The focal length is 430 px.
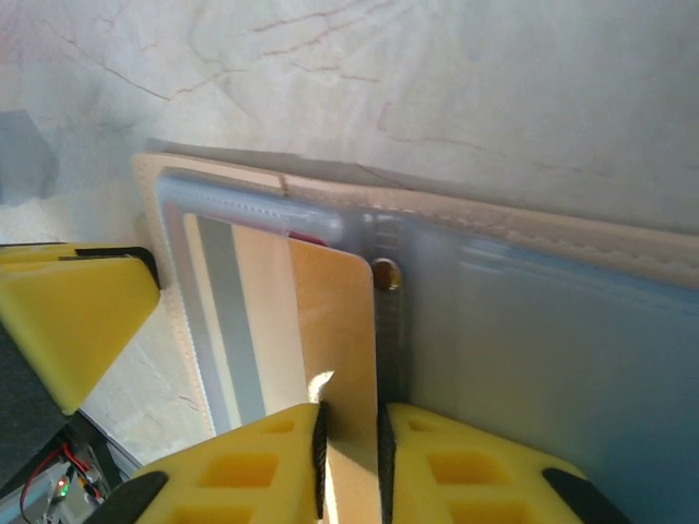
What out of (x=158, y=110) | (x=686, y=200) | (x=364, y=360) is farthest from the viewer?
(x=158, y=110)

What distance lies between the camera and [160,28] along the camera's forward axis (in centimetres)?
9.6

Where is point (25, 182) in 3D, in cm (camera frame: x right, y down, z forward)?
(-14.9, -3.8, 19.9)

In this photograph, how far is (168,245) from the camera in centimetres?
12.9

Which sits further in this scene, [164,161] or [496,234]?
[164,161]

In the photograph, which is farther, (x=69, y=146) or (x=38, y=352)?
(x=69, y=146)

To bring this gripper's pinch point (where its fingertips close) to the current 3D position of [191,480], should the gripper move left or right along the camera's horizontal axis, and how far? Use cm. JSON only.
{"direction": "left", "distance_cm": 2.4}

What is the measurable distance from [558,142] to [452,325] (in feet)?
0.11

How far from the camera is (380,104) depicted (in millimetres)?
69

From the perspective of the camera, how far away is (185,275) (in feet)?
0.42

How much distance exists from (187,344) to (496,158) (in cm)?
12.8

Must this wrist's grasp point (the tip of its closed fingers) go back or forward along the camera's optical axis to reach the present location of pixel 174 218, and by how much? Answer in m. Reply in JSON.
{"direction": "forward", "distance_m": 0.028}

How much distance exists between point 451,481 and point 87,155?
148 mm

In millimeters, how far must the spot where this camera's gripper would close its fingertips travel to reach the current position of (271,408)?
43

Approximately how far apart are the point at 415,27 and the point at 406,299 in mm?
44

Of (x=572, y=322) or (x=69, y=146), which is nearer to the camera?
(x=572, y=322)

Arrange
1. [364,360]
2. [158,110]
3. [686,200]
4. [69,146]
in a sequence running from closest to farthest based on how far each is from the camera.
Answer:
[686,200] → [364,360] → [158,110] → [69,146]

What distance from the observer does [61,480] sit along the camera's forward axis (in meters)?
0.37

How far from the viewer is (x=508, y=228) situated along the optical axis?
63 mm

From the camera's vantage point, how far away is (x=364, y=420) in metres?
0.09

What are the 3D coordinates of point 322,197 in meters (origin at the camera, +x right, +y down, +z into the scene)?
(-0.004, -0.013, 0.084)

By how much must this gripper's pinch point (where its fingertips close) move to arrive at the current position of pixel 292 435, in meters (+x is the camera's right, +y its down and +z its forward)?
(-0.011, -0.005, -0.018)

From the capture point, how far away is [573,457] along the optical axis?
0.228 feet

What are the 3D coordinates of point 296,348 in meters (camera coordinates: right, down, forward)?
(-0.012, 0.021, 0.106)

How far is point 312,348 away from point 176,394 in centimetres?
11.8

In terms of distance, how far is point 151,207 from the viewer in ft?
0.43
